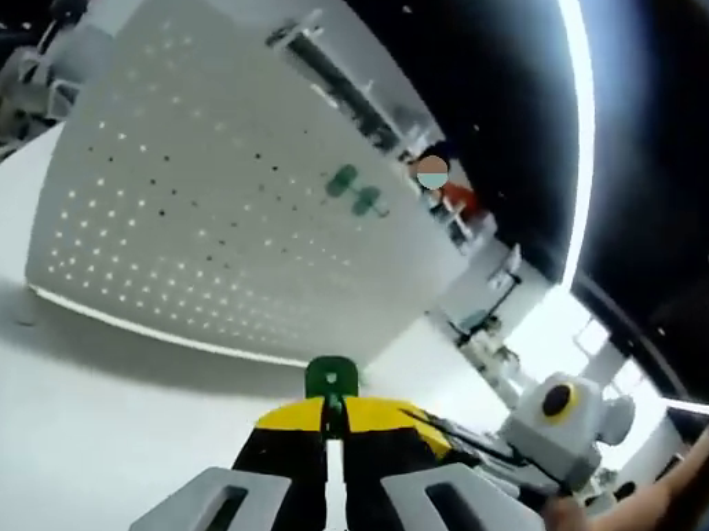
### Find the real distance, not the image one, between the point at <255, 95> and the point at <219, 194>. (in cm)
approx 10.7 cm

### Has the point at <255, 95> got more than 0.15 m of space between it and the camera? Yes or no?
yes

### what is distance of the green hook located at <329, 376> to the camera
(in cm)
Estimated at 12.3 cm.

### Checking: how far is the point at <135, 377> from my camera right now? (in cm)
It's about 25.5 cm away.

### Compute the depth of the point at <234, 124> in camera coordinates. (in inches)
Roughly 9.2 in.

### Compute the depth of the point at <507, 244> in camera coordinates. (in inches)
Estimated at 194.1 in.

